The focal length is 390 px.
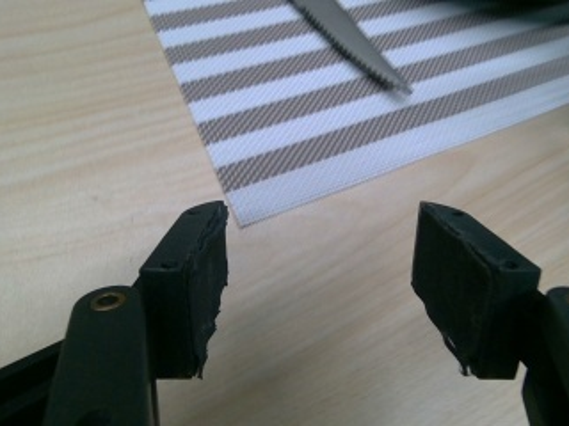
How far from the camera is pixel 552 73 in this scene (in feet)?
0.62

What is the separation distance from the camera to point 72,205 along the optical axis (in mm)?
135

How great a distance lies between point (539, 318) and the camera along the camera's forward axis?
0.07m

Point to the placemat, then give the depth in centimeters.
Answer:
[313, 134], 15.8 centimeters

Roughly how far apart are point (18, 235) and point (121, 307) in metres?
0.09

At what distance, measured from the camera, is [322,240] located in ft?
0.45

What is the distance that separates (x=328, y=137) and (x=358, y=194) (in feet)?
0.09

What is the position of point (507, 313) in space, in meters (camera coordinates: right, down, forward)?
(0.041, 0.018, 0.069)

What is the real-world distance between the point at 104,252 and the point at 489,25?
216 millimetres

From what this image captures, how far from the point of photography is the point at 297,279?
0.13 metres

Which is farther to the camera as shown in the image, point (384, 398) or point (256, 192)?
point (256, 192)

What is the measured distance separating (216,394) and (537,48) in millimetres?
222

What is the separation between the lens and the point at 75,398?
0.05 m

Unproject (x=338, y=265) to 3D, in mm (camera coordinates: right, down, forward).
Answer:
(19, 18, 133)

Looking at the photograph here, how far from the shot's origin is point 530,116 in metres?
0.17

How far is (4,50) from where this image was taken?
16.4 cm

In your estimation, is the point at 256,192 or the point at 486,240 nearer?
the point at 486,240

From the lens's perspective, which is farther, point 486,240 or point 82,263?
point 82,263
